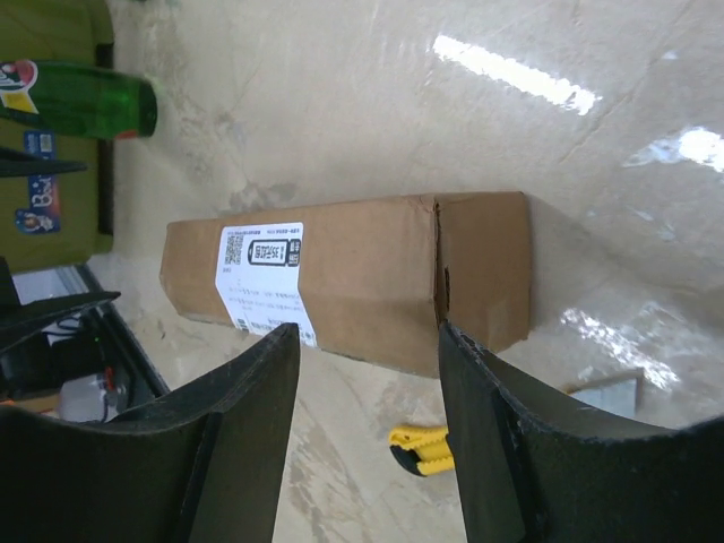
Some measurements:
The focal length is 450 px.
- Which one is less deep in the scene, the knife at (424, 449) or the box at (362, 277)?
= box
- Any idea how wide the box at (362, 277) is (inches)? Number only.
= 2.6
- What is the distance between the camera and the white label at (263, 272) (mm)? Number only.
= 226
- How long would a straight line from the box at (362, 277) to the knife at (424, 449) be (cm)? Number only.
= 14.8
